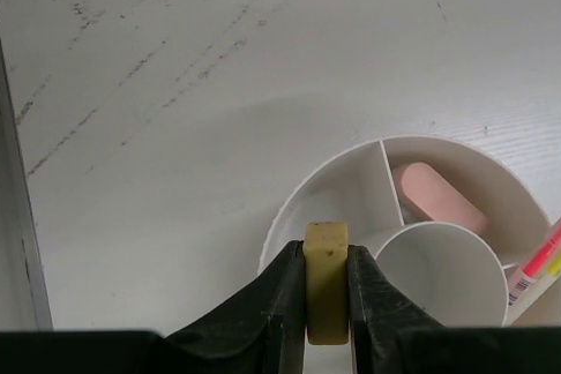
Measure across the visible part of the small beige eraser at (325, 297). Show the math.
Physical span ≈ 3.7 cm
Edge pixels: (325, 222), (325, 344)
Span in the image = 344 - 222 = 122 px
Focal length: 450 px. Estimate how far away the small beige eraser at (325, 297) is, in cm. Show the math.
Distance = focal length * physical span / span in the image = 450 * 3.7 / 122 = 13.6 cm
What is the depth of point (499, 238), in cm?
24.6
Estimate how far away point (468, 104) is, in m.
0.322
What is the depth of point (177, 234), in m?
0.286
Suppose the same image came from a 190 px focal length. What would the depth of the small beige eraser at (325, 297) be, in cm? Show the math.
Distance = focal length * physical span / span in the image = 190 * 3.7 / 122 = 5.8 cm
